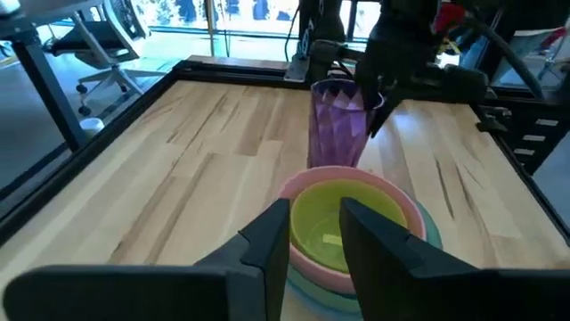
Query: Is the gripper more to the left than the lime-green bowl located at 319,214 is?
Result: Yes.
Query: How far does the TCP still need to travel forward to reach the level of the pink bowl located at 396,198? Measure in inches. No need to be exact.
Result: Approx. 7in.
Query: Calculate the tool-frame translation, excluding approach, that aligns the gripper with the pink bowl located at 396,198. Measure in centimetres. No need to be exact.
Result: Right: 11cm; down: 9cm.
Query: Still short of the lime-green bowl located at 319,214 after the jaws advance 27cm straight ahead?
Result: No.
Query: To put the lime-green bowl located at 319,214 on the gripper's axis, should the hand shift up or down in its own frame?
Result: Down.
